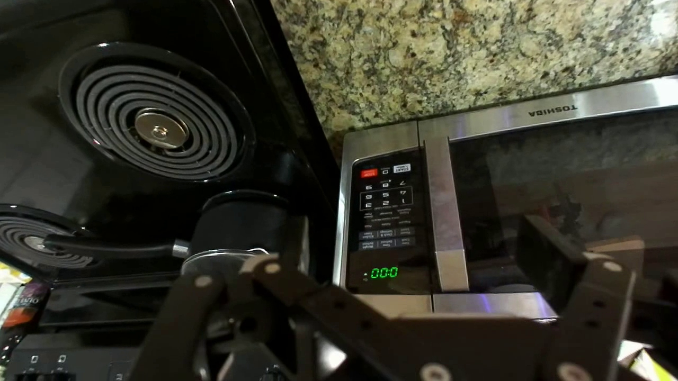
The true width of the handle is 28 millimetres.
